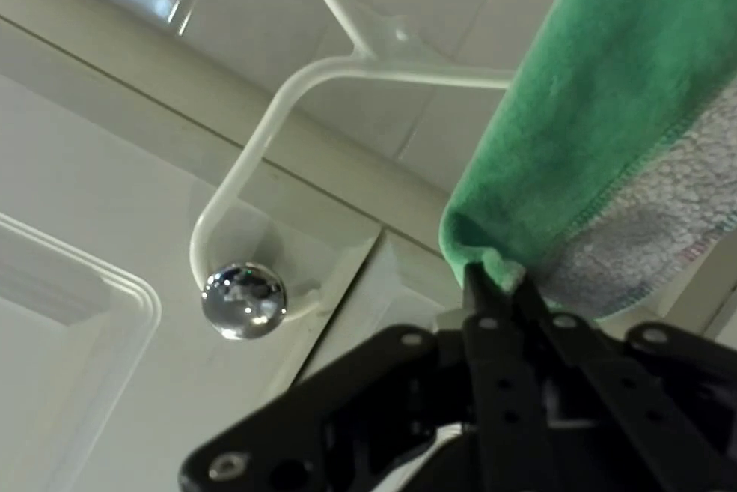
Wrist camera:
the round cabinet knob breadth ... 3 cm
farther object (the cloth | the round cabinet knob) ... The round cabinet knob
